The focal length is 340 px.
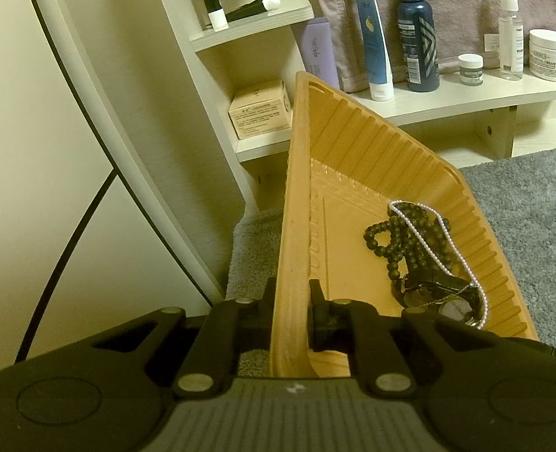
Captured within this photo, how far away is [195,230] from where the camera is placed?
56.8cm

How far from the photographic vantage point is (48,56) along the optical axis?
11.49 inches

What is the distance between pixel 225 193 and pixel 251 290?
224 millimetres

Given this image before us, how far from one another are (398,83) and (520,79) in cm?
16.7

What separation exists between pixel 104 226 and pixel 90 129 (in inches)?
4.97

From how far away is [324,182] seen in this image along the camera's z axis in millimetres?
293

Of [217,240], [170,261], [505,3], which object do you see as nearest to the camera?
[505,3]

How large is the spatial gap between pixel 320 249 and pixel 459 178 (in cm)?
19.3

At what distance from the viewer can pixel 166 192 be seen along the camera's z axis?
51.2cm

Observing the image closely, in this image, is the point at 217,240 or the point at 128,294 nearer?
the point at 128,294

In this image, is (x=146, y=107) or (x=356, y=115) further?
(x=146, y=107)

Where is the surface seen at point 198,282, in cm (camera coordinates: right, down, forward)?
(-14.4, 10.2, 59.0)

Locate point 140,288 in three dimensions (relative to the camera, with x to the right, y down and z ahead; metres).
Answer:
(-0.188, 0.087, 0.429)

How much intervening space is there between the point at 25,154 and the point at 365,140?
34.1 cm

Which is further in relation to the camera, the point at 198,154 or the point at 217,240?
the point at 217,240

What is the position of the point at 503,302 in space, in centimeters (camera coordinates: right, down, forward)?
(17.2, 6.2, 21.3)

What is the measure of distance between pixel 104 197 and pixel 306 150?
1.030 ft

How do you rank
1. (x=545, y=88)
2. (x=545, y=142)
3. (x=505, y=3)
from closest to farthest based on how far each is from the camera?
1. (x=505, y=3)
2. (x=545, y=88)
3. (x=545, y=142)

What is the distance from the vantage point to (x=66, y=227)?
12.39 inches

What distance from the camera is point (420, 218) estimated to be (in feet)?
1.00

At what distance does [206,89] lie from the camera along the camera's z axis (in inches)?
12.25

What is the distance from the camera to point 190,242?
56.6 centimetres

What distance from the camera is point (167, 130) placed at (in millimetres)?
442
